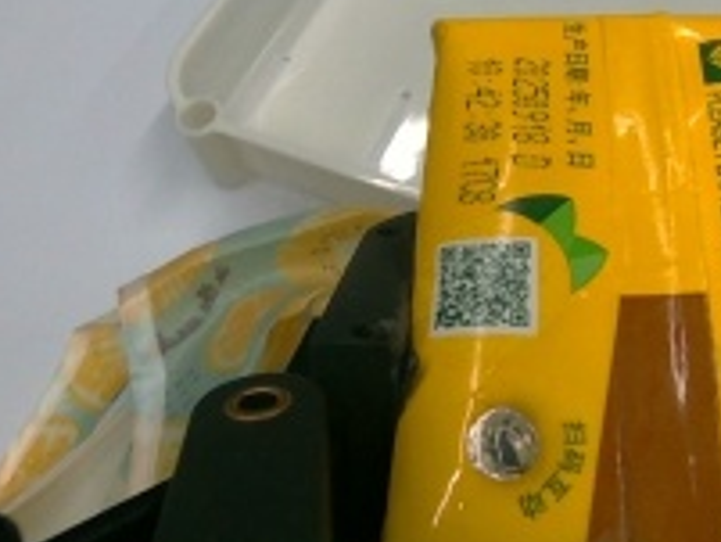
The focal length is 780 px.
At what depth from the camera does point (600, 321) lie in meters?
0.075

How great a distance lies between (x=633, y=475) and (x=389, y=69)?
0.276m

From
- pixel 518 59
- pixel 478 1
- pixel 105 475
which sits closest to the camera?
pixel 518 59

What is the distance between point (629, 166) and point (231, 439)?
4.9cm

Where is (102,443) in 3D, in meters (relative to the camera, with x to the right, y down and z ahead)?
(-0.066, 0.045, 0.226)

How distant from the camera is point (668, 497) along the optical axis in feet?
0.216

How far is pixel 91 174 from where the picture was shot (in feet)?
1.064

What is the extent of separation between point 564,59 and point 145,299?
0.144m

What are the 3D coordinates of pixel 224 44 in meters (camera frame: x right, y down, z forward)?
(-0.051, -0.088, 0.312)

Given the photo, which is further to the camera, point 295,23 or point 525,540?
point 295,23

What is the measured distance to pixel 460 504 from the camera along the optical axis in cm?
7.0

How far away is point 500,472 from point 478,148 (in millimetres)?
36

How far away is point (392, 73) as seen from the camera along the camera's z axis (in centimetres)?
32.2

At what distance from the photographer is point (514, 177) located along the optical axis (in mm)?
84

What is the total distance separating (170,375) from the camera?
20.2 cm

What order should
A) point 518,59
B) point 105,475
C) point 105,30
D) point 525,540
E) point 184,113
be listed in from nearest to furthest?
point 525,540, point 518,59, point 105,475, point 184,113, point 105,30

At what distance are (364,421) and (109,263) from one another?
24.5cm

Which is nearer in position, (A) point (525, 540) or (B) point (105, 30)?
(A) point (525, 540)

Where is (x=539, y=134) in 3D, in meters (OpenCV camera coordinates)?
(0.020, -0.016, 0.086)

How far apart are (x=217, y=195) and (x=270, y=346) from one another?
126mm

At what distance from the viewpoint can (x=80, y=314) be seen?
0.297 m

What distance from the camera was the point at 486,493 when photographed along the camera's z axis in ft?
0.229

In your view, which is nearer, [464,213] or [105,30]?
[464,213]
